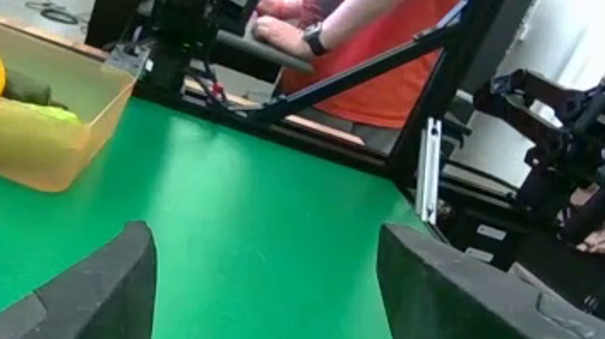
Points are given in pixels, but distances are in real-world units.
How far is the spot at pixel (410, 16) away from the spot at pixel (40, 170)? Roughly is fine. 78 cm
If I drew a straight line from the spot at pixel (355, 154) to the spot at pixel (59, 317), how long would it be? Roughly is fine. 79 cm
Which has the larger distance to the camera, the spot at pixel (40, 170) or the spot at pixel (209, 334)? the spot at pixel (40, 170)
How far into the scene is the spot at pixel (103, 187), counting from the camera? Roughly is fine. 48 cm
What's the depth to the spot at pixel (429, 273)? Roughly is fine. 9 cm
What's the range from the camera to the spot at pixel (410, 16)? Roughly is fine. 103 cm
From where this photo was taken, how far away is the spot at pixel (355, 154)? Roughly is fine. 85 cm
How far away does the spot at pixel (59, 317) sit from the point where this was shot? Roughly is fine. 6 cm
